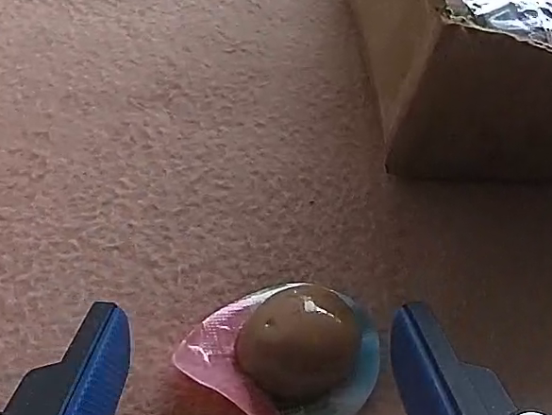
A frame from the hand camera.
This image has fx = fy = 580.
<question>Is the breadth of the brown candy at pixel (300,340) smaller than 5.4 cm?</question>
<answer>Yes.</answer>
